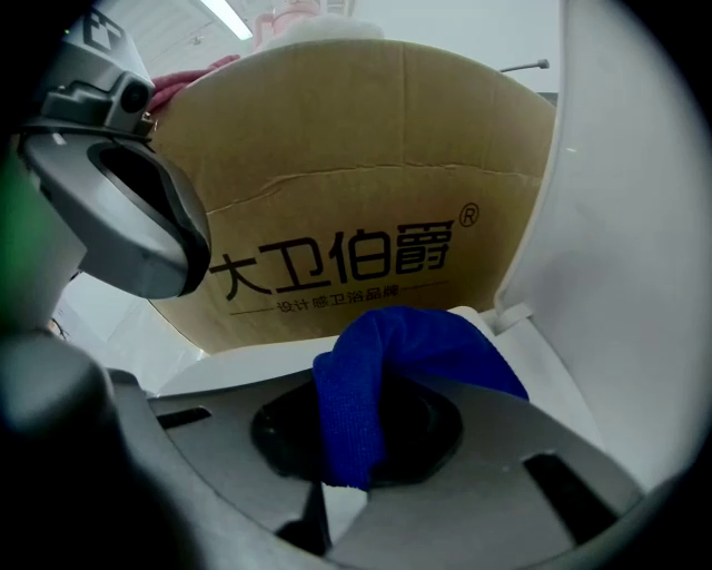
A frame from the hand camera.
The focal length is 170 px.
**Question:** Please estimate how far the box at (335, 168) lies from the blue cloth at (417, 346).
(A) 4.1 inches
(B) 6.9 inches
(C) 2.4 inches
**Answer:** B

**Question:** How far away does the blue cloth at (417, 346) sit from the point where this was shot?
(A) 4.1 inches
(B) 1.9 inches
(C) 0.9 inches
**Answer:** A

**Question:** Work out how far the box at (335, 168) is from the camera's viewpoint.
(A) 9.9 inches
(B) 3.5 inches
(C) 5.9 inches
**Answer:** C

